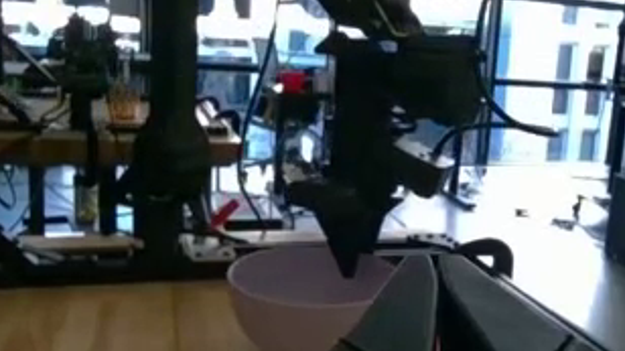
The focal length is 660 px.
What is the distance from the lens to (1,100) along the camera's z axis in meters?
1.900

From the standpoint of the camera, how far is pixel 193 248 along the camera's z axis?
0.789m

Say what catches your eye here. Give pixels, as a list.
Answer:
- bowl (309, 305)

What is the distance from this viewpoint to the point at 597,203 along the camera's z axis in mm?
4445

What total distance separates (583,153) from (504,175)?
0.678 metres

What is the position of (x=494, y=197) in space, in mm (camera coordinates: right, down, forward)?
(1348, 164, 4796)

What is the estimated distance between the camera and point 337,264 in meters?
0.623

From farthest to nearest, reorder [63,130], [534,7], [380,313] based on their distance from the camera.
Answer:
[534,7], [63,130], [380,313]

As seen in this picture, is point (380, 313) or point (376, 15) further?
point (376, 15)

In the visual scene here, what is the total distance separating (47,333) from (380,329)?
0.604 m

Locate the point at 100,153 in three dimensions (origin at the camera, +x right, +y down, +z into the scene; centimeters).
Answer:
(-51.4, -5.5, 169.6)

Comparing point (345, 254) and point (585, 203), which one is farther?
point (585, 203)

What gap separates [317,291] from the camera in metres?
0.631

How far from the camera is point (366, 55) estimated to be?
569 millimetres

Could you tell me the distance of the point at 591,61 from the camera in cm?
494.4

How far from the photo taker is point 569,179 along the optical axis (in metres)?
4.889

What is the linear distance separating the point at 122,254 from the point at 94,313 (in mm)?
134

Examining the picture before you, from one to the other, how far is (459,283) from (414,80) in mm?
463
